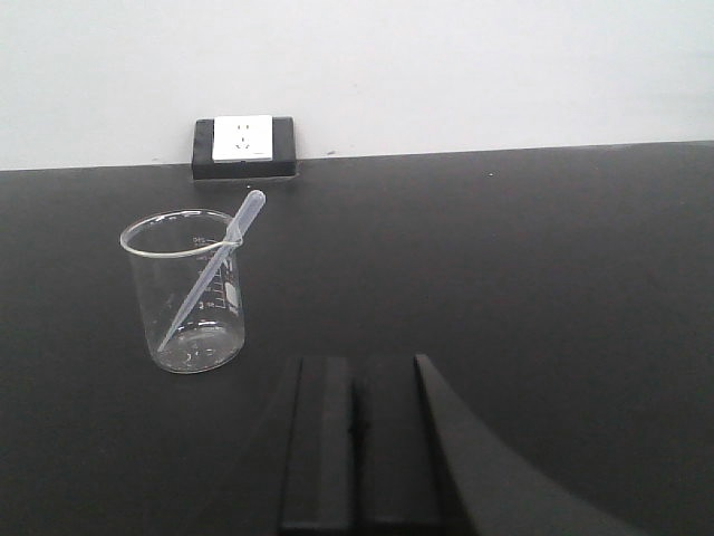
Of point 633,340 and the socket at 242,143, the camera is farther from the socket at 242,143.
When point 216,22 and point 636,517 are compared by distance to the camera, the closer is point 636,517.
From the camera's viewpoint, the closer of point 279,249 and point 530,423 is point 530,423.
The photo places point 370,118 at a depth of 87.9 cm.
